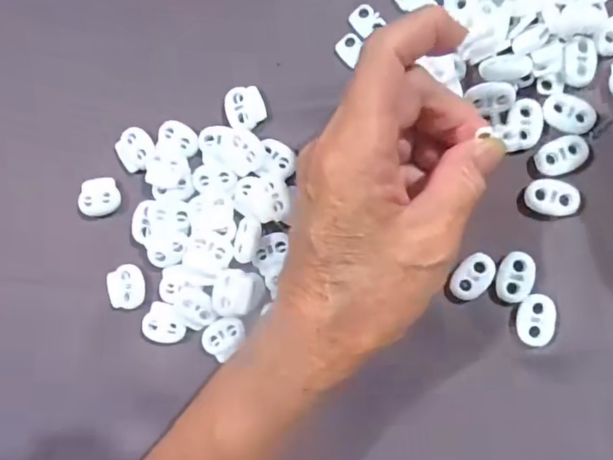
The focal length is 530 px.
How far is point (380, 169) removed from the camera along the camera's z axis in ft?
0.60

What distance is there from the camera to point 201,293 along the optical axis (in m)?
0.26

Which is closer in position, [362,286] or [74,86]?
[362,286]

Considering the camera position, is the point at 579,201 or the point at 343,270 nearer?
the point at 343,270

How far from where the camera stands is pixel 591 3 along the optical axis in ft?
0.77

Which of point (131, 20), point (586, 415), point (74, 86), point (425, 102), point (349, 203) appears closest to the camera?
point (349, 203)

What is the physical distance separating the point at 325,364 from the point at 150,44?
1.705 feet

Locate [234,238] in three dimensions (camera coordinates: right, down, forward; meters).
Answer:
(-0.035, 0.004, 0.253)

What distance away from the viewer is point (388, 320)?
18.8 centimetres

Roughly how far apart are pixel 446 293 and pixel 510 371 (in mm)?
45

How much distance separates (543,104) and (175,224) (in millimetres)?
180

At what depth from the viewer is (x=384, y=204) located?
18.5 cm

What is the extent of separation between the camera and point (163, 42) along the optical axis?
2.014 ft

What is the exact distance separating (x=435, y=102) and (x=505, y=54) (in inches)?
2.18

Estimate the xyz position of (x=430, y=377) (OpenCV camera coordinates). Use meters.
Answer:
(0.057, 0.068, 0.242)

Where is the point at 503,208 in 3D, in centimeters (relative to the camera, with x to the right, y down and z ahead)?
(8.9, -1.0, 23.8)

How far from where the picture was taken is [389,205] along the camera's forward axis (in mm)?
187

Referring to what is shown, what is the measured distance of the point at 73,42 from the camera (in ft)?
1.70

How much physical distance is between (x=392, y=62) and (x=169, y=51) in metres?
0.49

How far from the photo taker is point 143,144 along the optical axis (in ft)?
0.89

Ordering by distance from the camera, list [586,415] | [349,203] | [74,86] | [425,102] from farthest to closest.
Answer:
1. [74,86]
2. [586,415]
3. [425,102]
4. [349,203]

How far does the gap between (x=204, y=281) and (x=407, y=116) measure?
0.12m

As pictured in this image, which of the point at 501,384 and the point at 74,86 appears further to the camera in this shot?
the point at 74,86
